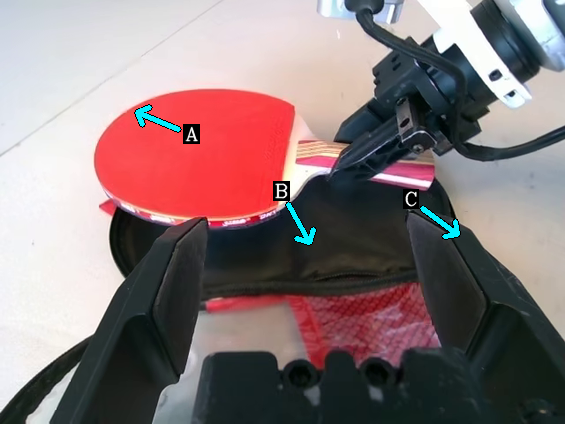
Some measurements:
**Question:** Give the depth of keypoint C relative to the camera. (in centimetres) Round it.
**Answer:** 9

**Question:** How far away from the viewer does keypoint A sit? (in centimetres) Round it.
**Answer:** 27

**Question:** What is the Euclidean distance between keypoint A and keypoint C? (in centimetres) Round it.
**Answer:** 25

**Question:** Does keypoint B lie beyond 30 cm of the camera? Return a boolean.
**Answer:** False

